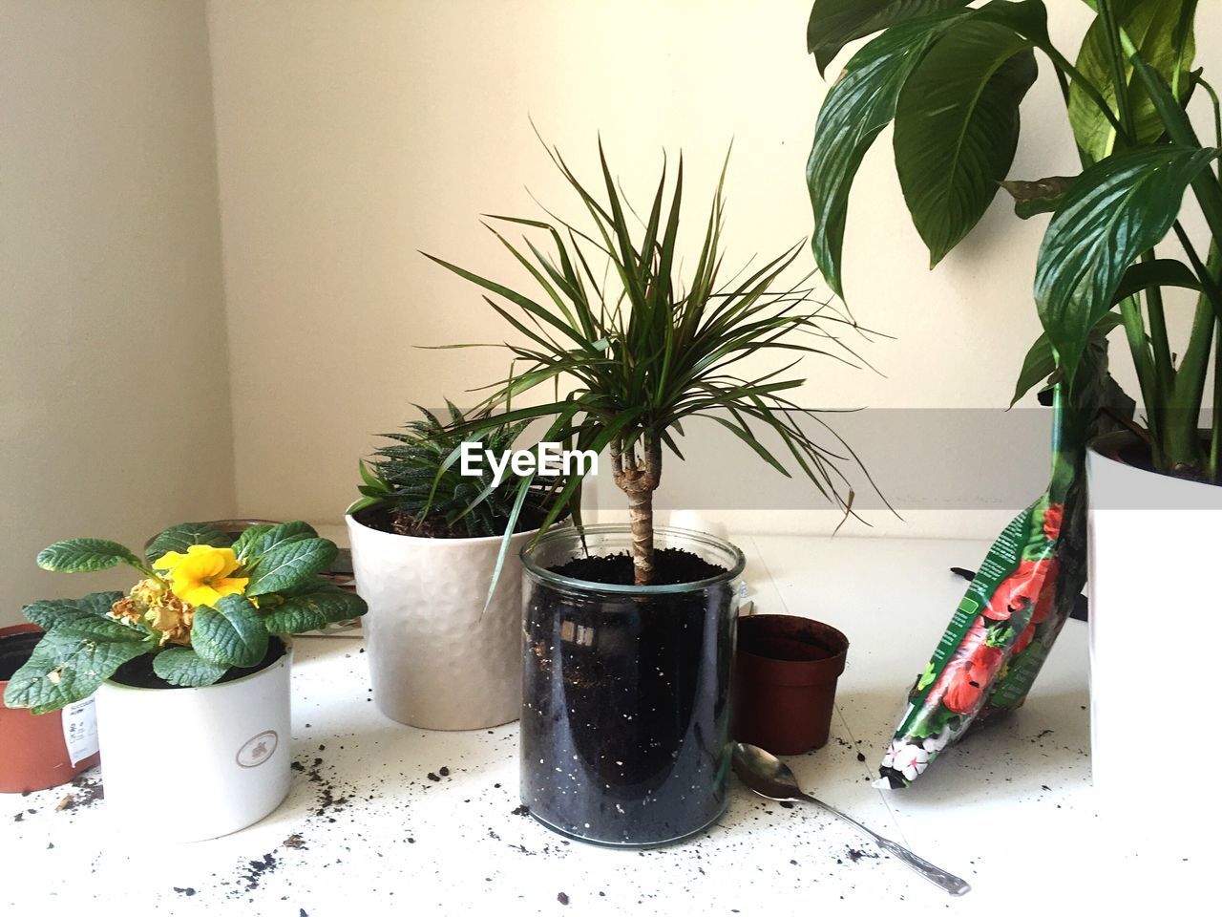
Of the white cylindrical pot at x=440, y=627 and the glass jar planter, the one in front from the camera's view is the glass jar planter.
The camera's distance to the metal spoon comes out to seventy-one centimetres.
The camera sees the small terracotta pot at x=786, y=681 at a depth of seventy-four centimetres.
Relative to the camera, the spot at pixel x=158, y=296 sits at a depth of one hundred three centimetres.
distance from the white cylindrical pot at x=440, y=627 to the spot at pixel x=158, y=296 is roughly forty-six centimetres
